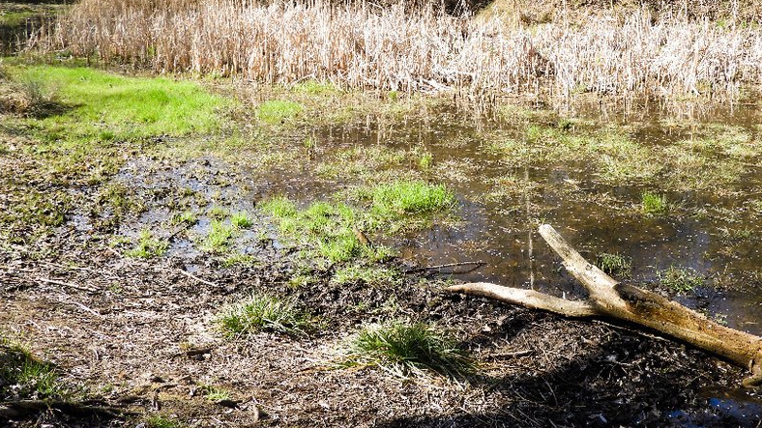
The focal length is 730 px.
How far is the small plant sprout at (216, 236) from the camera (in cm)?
499.0
